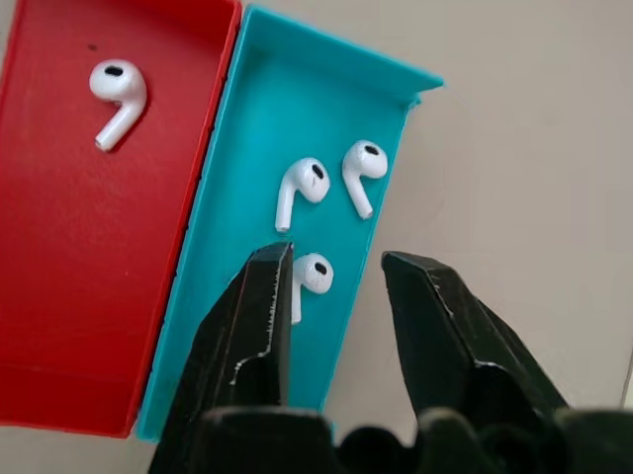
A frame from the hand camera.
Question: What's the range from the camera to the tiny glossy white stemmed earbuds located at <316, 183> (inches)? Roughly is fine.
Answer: Along the camera's viewing axis, the tiny glossy white stemmed earbuds located at <316, 183> is 6 inches out.

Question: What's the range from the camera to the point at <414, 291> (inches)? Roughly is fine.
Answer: Along the camera's viewing axis, the point at <414, 291> is 3 inches out.

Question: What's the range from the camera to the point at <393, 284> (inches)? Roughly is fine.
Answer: Along the camera's viewing axis, the point at <393, 284> is 4 inches out.

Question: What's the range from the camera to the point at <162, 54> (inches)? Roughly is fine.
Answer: Along the camera's viewing axis, the point at <162, 54> is 6 inches out.

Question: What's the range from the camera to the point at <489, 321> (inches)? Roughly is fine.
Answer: Along the camera's viewing axis, the point at <489, 321> is 3 inches out.

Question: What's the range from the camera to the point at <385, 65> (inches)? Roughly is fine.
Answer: Along the camera's viewing axis, the point at <385, 65> is 6 inches out.

